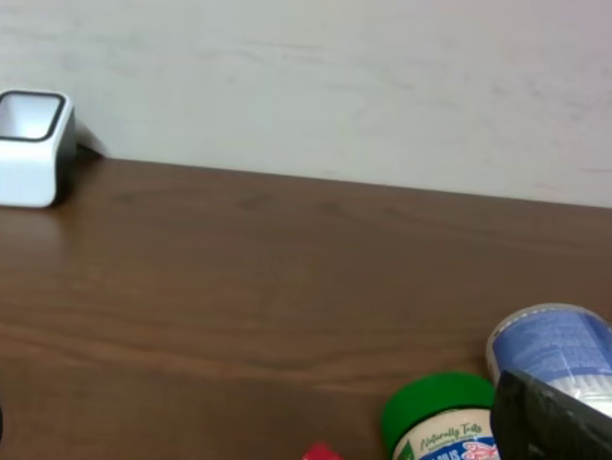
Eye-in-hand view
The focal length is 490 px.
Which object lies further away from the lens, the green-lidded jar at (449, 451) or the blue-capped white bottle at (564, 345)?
blue-capped white bottle
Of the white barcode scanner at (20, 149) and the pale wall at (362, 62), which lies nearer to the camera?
white barcode scanner
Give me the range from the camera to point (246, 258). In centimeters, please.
44.3
